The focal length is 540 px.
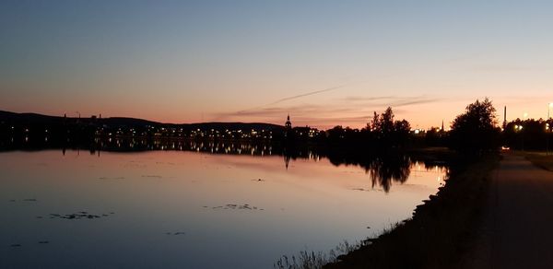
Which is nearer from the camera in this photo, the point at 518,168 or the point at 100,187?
the point at 100,187

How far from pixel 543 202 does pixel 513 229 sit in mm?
7834

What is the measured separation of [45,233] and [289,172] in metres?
41.4

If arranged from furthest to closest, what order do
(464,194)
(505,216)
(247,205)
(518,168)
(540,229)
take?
(518,168) → (247,205) → (464,194) → (505,216) → (540,229)

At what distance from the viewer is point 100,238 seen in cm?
1970

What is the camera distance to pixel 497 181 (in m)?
33.2

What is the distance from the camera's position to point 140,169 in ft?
182

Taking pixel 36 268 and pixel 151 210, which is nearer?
pixel 36 268

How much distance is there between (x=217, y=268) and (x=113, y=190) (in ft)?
67.4

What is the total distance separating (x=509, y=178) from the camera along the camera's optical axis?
3522 centimetres

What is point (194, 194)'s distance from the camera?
34.8 meters

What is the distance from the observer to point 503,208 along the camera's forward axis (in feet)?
64.6

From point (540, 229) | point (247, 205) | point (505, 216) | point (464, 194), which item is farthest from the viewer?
point (247, 205)

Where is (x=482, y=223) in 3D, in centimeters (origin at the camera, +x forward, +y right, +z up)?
(1628, 625, -270)

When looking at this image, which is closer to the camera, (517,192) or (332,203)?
(517,192)

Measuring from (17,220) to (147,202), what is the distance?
844cm

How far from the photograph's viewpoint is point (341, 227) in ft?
79.6

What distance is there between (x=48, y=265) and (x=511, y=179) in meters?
28.6

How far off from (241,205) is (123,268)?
1449 cm

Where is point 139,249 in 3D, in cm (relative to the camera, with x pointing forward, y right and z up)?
(1842, -470, -394)

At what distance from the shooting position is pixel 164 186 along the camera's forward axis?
128 ft

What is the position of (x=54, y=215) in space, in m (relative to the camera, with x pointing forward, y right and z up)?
(24.48, -10.12, -3.68)

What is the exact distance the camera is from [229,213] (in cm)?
2714
